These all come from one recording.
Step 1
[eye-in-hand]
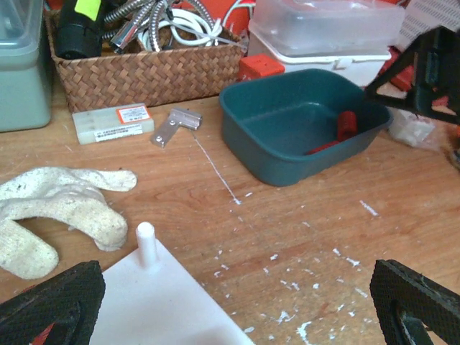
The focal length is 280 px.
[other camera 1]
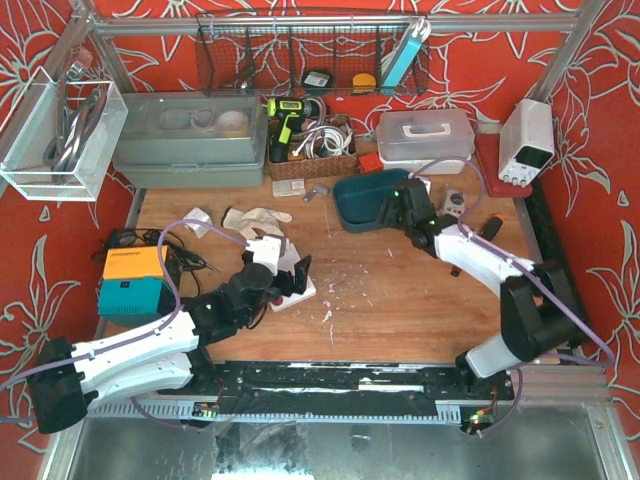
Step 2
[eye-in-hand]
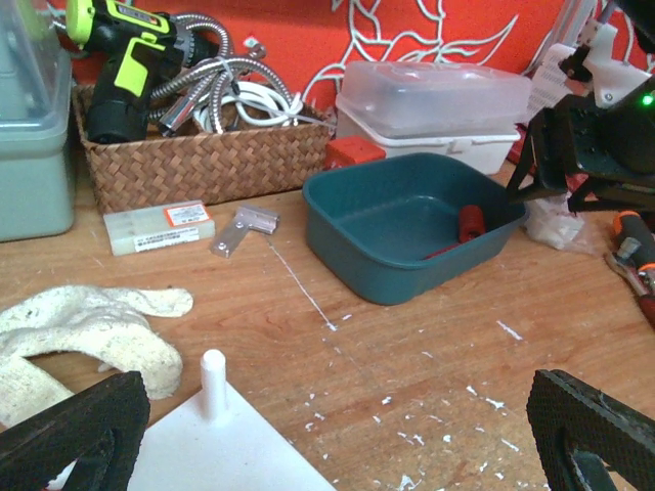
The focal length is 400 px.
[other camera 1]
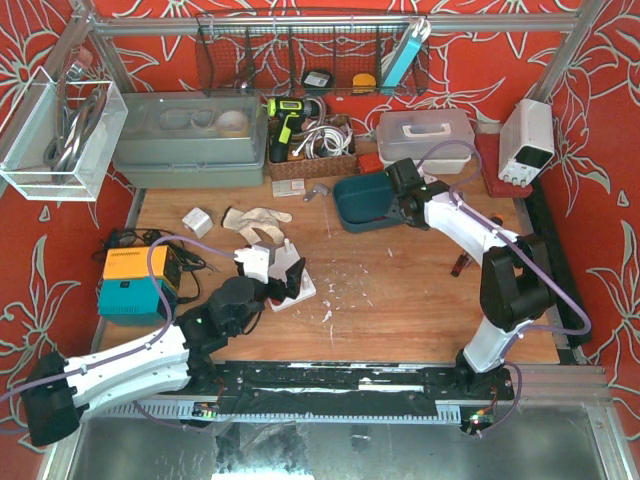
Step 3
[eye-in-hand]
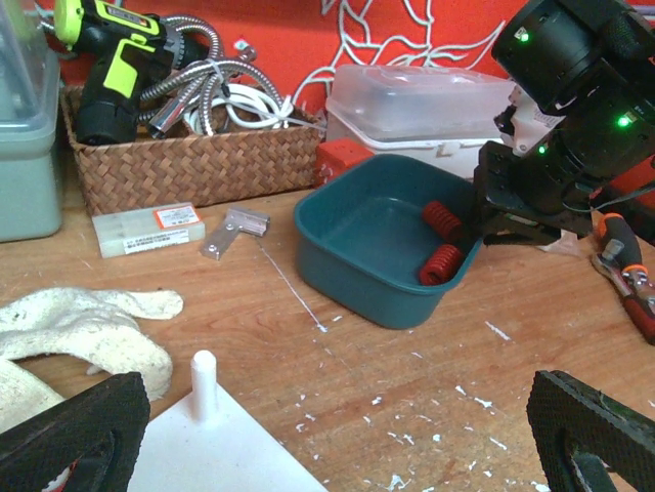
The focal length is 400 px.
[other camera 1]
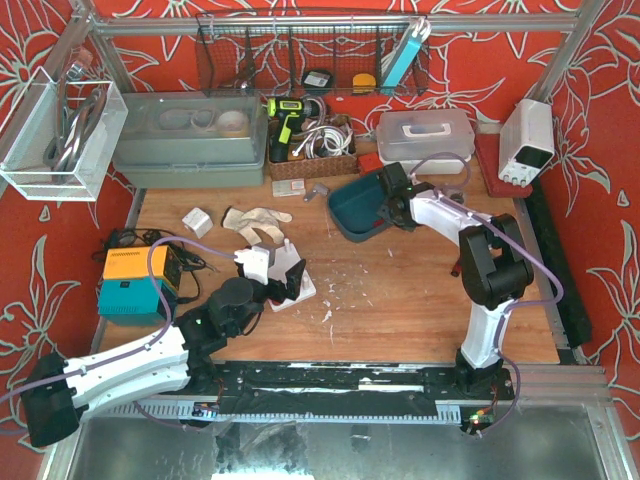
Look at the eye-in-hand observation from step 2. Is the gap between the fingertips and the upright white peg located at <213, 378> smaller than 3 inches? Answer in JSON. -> {"answer": false}
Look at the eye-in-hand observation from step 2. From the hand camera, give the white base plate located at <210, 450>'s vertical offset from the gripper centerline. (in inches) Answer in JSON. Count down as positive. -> {"down_in": 5.5}
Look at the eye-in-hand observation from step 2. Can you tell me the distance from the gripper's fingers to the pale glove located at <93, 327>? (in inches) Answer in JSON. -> {"answer_in": 8.5}
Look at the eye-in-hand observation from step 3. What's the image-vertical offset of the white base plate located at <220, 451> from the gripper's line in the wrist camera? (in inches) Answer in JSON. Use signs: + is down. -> {"down_in": 5.6}
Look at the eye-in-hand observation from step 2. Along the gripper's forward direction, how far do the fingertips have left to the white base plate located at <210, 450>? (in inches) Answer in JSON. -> {"answer_in": 3.6}
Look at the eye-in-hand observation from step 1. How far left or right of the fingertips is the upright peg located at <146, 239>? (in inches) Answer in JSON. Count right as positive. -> {"right_in": -2.7}
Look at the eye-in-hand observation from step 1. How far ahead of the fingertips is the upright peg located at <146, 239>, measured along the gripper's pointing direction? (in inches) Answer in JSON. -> {"answer_in": 3.9}
